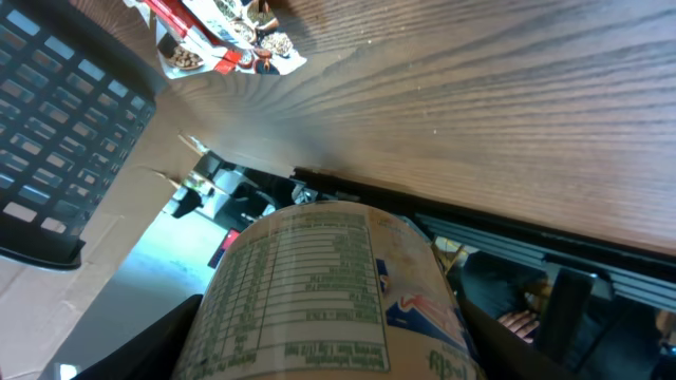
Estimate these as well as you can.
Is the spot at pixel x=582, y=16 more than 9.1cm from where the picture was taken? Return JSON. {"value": true}
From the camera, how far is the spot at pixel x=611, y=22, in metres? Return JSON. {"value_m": 0.120}
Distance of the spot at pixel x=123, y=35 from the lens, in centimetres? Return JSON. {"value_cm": 41.2}
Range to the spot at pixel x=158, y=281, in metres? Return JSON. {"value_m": 3.416}
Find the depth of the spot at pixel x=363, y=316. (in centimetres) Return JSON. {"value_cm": 6.2}
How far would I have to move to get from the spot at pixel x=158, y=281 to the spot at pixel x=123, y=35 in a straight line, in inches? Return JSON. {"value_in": 139.5}
